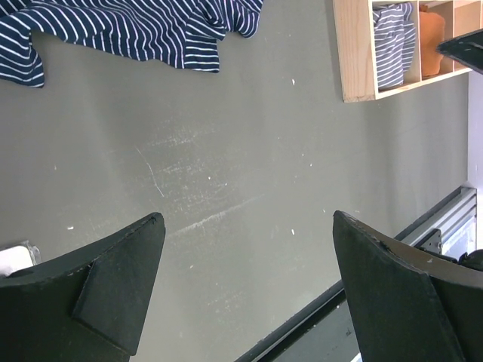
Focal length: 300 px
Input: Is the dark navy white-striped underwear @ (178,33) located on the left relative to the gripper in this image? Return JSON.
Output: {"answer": true}
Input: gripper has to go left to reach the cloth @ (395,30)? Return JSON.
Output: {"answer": false}
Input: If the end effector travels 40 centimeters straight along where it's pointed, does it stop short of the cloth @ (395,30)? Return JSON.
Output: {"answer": false}
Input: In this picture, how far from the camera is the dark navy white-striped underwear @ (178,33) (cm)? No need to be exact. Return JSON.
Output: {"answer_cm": 25}
